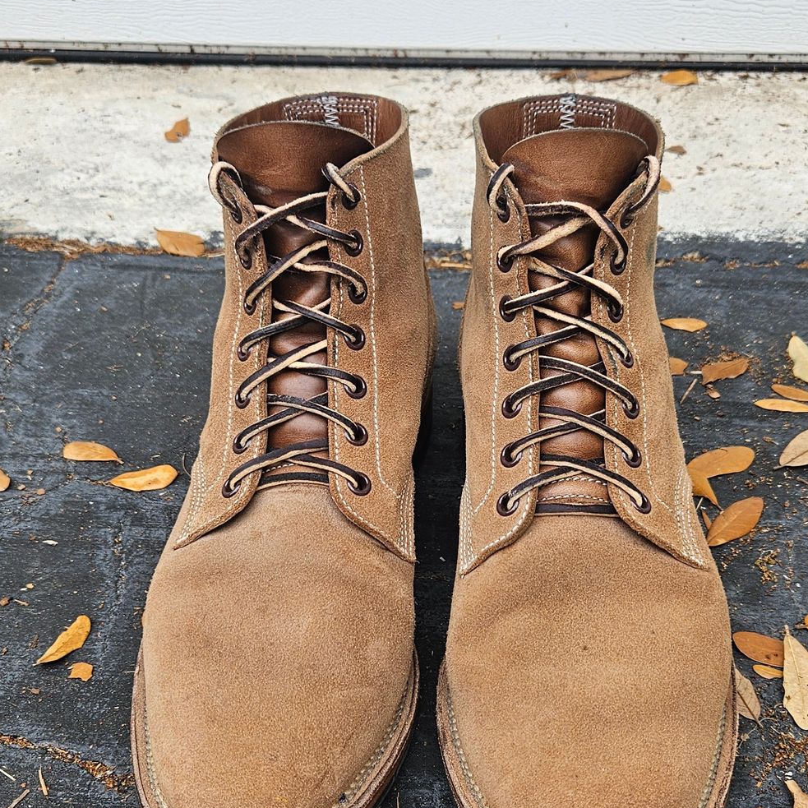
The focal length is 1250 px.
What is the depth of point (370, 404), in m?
0.503
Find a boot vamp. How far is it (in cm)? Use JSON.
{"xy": [272, 666], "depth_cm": 44.2}
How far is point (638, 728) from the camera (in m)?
0.427
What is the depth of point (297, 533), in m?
0.474
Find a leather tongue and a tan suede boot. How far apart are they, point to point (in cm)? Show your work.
Leather tongue: at (598, 189), depth ≈ 47.4 cm
Tan suede boot: at (577, 532), depth ≈ 47.0 cm
Difference in the image plane ≈ 13.0 cm
Depth difference = 47.4 - 47.0 = 0.4 cm
Distance = sqrt(difference in the image plane^2 + depth difference^2) = sqrt(13.0^2 + 0.4^2) = 13.0 cm
